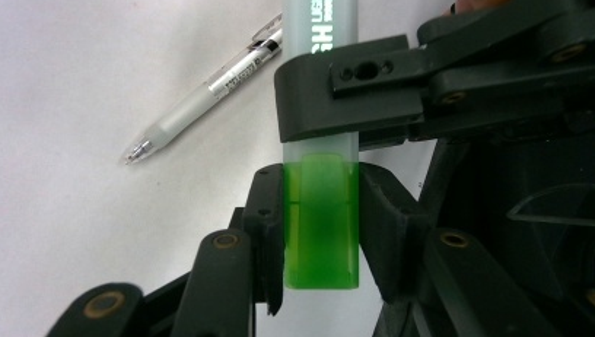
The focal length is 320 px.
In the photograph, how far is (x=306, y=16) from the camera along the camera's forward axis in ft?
0.278

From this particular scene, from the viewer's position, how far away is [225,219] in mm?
169

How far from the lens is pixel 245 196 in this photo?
0.171 m

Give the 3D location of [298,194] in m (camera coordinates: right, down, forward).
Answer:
(0.000, 0.007, 0.090)

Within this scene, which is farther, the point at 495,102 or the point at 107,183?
the point at 107,183

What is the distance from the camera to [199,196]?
0.166 meters

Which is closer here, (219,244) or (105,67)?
(219,244)

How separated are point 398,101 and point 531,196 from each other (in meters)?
0.220

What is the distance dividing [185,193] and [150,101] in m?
0.050

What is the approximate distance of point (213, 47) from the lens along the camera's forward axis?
168mm

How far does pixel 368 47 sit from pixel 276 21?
112 millimetres

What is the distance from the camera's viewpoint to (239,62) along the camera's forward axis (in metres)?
0.162

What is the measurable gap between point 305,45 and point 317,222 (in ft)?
0.159

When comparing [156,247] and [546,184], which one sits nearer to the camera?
[156,247]

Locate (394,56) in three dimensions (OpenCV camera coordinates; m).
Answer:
(0.021, -0.025, 0.070)

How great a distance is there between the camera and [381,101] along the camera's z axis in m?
0.072

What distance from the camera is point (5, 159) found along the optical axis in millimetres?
146

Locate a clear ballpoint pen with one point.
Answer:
(207, 92)
